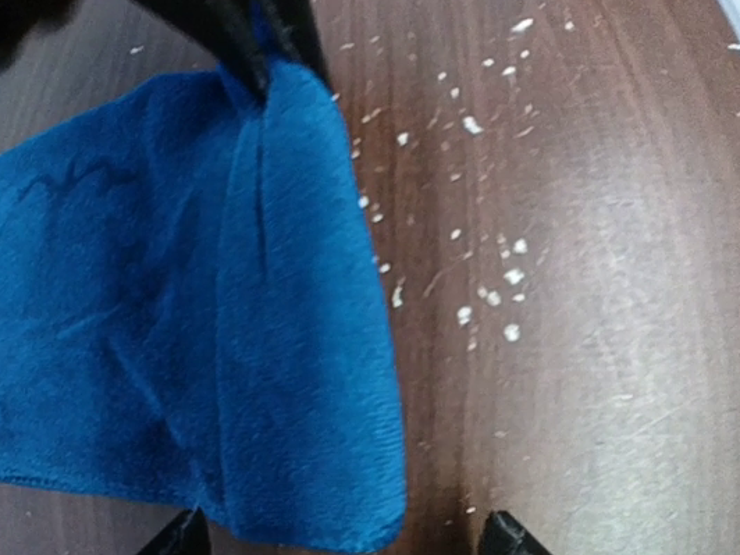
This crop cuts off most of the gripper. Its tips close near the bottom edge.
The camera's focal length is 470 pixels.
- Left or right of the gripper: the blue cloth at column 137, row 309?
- left
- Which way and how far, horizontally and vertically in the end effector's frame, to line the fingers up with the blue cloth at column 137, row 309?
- 2.6 in left, 1.0 in up
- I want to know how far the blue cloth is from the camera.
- roughly 5.5 in
